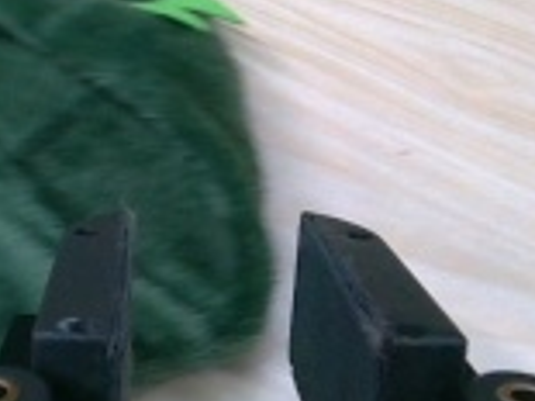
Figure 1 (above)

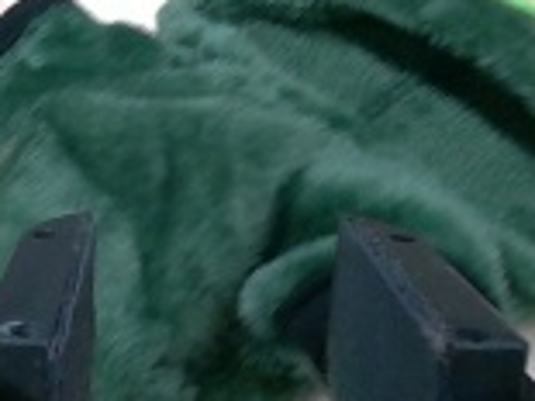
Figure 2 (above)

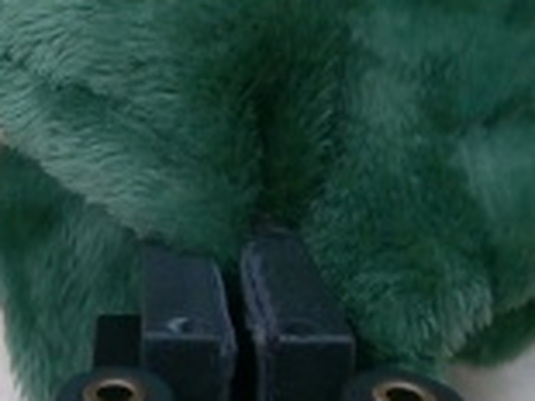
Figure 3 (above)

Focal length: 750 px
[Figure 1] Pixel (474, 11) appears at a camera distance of twenty-four centimetres.
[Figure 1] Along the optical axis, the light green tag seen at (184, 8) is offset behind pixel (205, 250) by three centimetres.
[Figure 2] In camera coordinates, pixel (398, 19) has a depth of twenty-two centimetres.
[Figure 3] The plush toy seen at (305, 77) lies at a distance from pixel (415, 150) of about two centimetres.
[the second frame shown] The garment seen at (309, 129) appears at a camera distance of eighteen centimetres.
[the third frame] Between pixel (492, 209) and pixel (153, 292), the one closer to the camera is pixel (153, 292).
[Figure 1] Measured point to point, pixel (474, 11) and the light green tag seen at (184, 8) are nine centimetres apart.
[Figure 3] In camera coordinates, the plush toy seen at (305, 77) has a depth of ten centimetres.
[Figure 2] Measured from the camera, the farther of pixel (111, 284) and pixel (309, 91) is pixel (309, 91).
